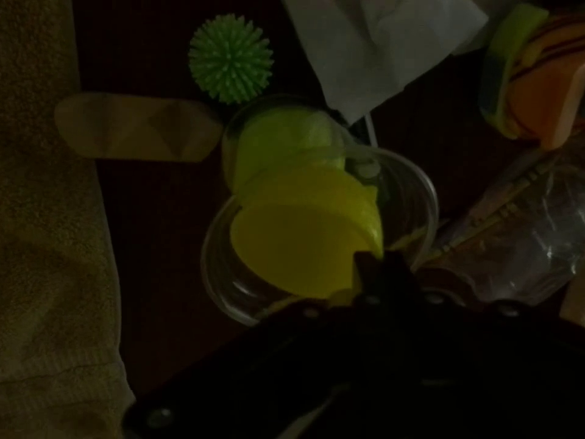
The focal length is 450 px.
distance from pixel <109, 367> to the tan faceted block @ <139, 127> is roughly 21 cm
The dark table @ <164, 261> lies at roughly 30 cm from the camera.
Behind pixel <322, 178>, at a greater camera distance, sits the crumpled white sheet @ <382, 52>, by 5 cm.
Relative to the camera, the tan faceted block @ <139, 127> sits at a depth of 22 cm.
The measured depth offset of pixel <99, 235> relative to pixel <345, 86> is 4 cm.
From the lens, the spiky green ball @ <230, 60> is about 21 cm away.
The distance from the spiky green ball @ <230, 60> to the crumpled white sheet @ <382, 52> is 7 cm.
